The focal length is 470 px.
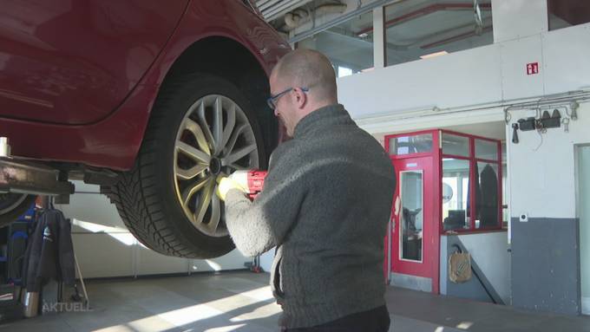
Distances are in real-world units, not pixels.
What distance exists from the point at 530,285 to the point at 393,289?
234 cm

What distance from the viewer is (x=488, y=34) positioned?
7.50 meters

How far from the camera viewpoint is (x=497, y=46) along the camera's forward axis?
698cm

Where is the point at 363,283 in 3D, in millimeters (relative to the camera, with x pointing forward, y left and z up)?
(1454, -212, -361)

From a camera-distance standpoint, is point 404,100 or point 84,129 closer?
point 84,129

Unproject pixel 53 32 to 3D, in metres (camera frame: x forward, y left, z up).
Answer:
(1.19, 0.61, 0.34)

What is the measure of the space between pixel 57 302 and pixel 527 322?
6.20 meters

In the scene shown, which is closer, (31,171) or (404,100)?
(31,171)

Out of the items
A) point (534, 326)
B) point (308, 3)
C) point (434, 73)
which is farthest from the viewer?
point (308, 3)

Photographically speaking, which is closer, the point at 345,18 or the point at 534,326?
the point at 534,326

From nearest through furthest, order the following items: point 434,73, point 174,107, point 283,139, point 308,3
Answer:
1. point 174,107
2. point 283,139
3. point 434,73
4. point 308,3

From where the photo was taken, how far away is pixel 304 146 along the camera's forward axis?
1403mm

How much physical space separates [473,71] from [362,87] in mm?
2160

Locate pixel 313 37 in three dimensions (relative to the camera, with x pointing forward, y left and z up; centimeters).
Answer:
(1023, -40, 278)

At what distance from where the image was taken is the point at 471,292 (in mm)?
8273

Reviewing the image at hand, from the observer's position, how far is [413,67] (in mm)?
7980

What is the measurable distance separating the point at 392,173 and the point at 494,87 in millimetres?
6205

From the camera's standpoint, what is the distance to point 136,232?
5.77ft

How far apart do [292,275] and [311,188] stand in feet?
0.89

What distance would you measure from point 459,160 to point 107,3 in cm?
819

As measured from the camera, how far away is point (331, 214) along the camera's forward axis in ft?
4.46

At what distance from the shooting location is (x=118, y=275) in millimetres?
9133

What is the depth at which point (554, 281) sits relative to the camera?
21.0 ft
